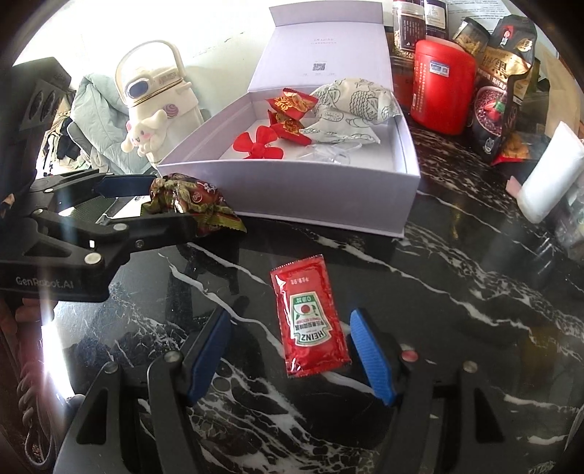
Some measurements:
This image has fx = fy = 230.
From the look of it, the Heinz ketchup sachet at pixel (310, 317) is 5.2 inches from the camera.
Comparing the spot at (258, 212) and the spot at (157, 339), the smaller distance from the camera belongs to the spot at (157, 339).
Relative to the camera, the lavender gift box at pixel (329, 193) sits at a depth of 6.0 inches.
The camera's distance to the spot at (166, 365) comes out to 2.6 inches.
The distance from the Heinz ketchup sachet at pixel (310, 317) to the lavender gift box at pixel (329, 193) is 3.3 inches.
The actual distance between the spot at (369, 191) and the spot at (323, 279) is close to 2.6 inches.
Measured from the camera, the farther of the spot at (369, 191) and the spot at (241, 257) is the spot at (241, 257).
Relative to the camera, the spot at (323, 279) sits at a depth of 5.8 inches.
